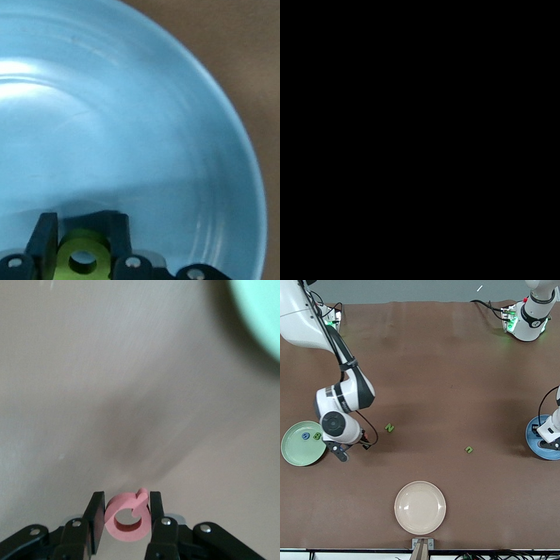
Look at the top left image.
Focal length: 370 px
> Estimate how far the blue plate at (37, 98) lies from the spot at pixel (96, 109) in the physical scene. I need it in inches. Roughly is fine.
~1in.
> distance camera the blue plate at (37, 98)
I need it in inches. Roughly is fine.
~6in.
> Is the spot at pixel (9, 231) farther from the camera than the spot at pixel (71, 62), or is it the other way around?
The spot at pixel (9, 231).
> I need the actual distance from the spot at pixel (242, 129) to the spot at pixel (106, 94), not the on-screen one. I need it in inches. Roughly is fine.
~2in.
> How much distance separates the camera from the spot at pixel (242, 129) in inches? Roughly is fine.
~5in.
